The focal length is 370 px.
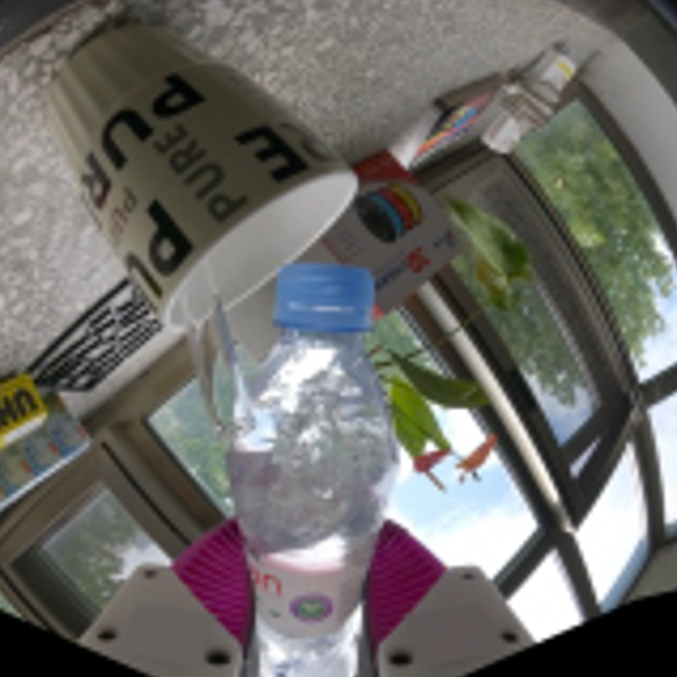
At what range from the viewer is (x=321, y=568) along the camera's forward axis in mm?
94

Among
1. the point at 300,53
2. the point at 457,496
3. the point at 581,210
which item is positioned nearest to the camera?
the point at 300,53

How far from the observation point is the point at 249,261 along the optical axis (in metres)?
0.166

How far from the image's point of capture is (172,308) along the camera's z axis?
0.348 feet

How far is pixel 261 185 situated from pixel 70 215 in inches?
7.29

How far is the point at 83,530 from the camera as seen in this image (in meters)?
0.628

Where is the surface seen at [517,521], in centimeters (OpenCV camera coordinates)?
(55.7, 53.5, 93.2)

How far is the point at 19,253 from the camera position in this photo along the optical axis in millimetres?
165

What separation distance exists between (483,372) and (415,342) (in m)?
0.185

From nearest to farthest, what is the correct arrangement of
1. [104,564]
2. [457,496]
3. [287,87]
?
[287,87] < [104,564] < [457,496]

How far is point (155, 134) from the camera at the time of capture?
3.37 inches

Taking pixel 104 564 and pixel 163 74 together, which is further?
pixel 104 564

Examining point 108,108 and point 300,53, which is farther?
point 300,53

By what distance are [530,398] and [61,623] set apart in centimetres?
133.3

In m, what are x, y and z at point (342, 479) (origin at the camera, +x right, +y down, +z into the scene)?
(0.002, 0.036, 0.091)

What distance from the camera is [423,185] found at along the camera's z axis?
0.861 metres

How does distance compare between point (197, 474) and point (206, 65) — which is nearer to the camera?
point (206, 65)

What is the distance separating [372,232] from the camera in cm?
52.9

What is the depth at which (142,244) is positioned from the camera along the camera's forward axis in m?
0.093

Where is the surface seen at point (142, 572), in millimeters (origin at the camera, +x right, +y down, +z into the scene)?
(-58, 70, 84)

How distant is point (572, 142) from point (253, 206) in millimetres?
1365

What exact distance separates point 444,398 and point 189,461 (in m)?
0.579

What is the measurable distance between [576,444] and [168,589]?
129.7 cm
